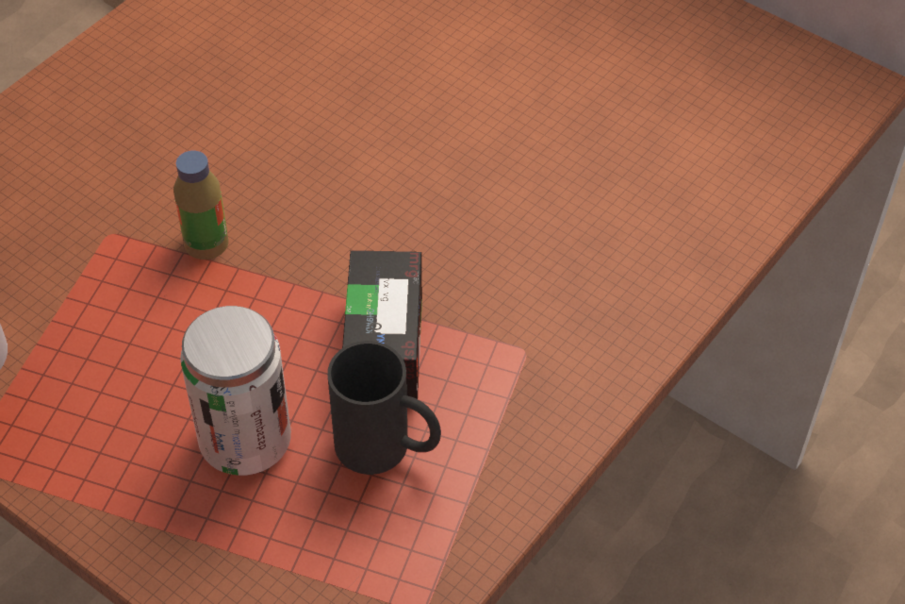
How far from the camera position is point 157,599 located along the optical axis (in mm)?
1322

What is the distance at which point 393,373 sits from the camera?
4.501 ft

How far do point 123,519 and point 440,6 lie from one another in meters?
0.732

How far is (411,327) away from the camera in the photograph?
1413 millimetres

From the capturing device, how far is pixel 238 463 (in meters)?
1.376

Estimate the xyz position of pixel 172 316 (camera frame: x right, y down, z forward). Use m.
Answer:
(-0.272, 0.014, 1.509)

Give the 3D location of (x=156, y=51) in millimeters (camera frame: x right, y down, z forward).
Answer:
(-332, -280, 1740)

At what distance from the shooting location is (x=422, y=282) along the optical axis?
5.045 ft

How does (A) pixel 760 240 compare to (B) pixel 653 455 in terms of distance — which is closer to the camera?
(A) pixel 760 240

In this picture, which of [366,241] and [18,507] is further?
[366,241]

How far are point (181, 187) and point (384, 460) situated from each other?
1.094 feet

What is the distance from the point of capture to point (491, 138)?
65.39 inches

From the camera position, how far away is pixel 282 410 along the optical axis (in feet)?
4.466

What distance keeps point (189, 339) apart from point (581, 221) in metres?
0.467

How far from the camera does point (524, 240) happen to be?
1573mm

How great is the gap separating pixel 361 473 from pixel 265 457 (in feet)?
0.288
